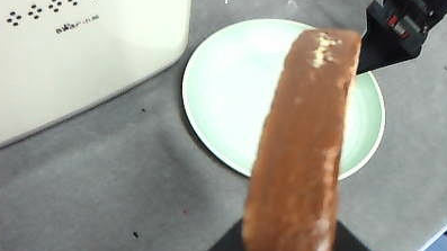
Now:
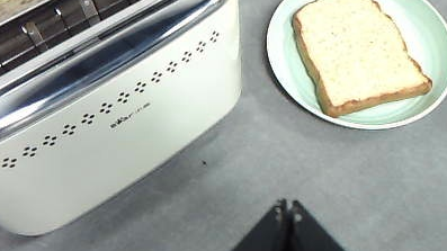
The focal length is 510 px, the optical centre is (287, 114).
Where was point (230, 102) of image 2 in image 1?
[177, 46]
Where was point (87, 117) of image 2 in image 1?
[34, 10]
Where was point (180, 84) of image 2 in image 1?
[132, 4]
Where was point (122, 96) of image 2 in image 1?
out of view
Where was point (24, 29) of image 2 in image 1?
out of view
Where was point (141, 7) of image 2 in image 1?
out of view
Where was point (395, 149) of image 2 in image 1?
hidden
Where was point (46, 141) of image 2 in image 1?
out of view
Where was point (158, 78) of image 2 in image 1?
out of view
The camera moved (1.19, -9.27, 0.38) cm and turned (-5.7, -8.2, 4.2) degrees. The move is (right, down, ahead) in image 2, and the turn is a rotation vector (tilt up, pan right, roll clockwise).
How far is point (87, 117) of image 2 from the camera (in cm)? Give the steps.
Match in image 1: (34, 10)
Lens distortion: small
Without the rotation = (34, 10) rotated by (5.7, 8.2, -4.2) degrees = (107, -21)
Disparity in y = -21 − 117 = -138 px
Pixels from centre = -21 − 114 = -135 px
Depth = (focal length × move down − pixels from centre × move ahead) / disparity = (510 × (-9.27) − (-135) × 0.38) / (-138) = (-4727.7 − (-51.3)) / (-138) = -4676.4 / (-138) = 33.9 cm
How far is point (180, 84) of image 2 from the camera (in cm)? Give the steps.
Match in image 1: (132, 4)
Lens distortion: small
Without the rotation = (132, 4) rotated by (5.7, 8.2, -4.2) degrees = (197, -37)
Disparity in y = -37 − 84 = -121 px
Pixels from centre = -37 − 114 = -151 px
Depth = (focal length × move down − pixels from centre × move ahead) / disparity = (510 × (-9.27) − (-151) × 0.38) / (-121) = (-4727.7 − (-57.38)) / (-121) = -4670.32 / (-121) = 38.6 cm
